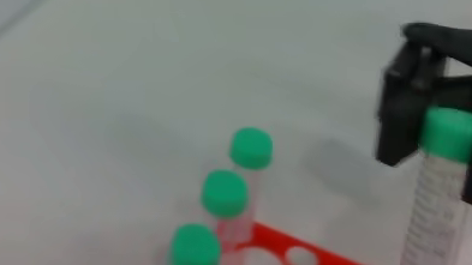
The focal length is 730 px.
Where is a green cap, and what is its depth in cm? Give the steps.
Location: (250, 145)
Endpoints: (251, 127), (251, 169)
Apparent size = 169 − 127 = 42 px
True size ≈ 2.2 cm
Distance from the camera = focal length × true size / apparent size = 730 × 2.2 / 42 = 38.2 cm
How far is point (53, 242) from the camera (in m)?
0.445
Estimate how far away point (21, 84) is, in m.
0.567
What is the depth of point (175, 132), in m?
0.539
